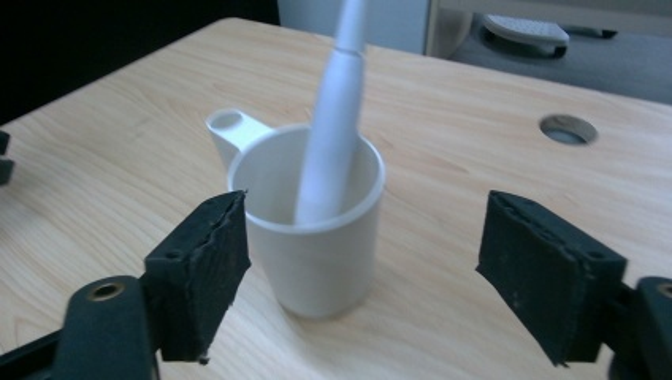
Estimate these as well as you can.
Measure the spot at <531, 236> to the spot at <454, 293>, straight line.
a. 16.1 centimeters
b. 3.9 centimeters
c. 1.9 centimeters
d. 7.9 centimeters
a
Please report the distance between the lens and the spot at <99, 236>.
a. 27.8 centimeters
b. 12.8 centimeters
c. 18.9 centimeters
a
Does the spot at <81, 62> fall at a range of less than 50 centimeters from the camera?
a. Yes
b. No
b
